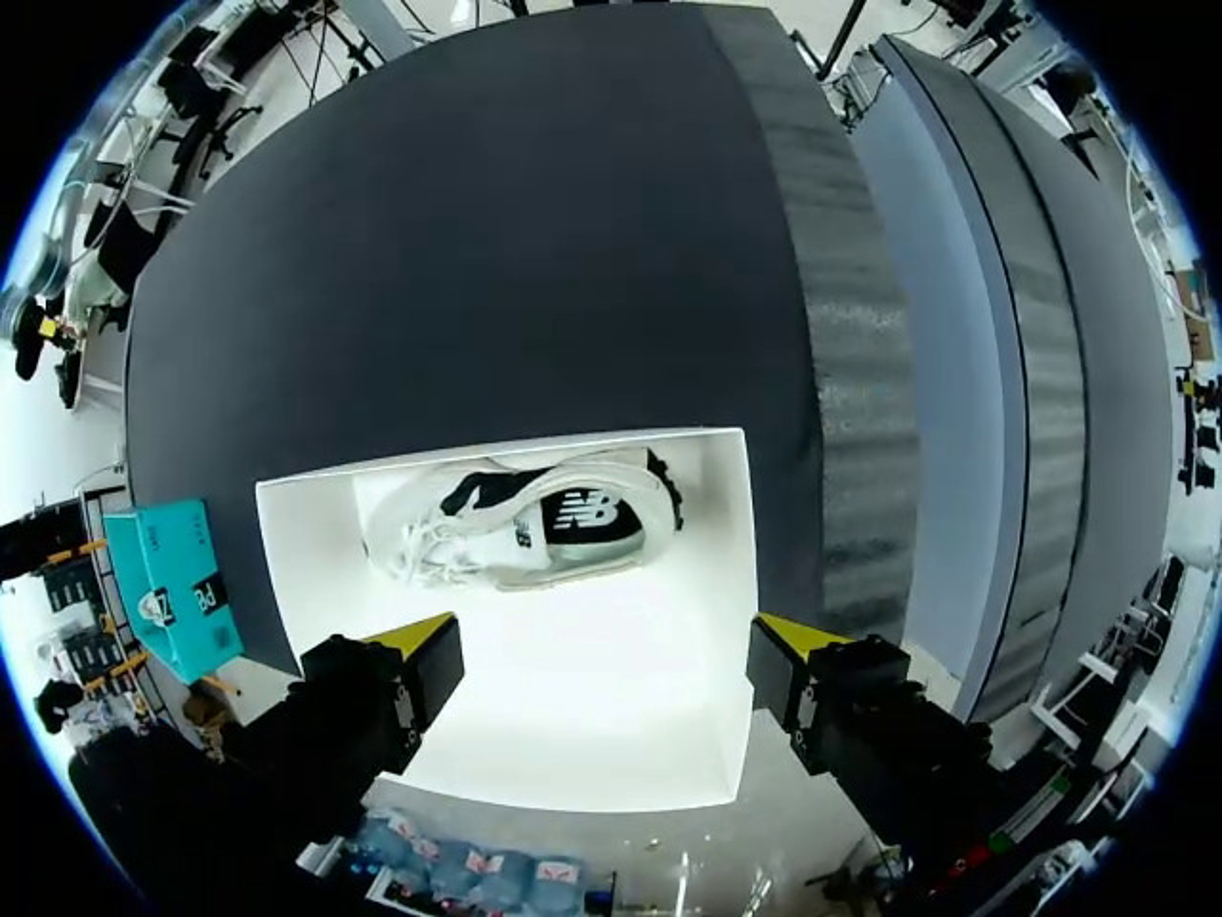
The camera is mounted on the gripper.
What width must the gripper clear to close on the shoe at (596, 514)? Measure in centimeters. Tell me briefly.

Close to 8.8 centimetres.

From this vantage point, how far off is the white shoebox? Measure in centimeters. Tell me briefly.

I'd estimate 38.0 centimetres.

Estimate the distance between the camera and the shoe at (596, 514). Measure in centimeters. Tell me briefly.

It's roughly 32.0 centimetres from the lens.

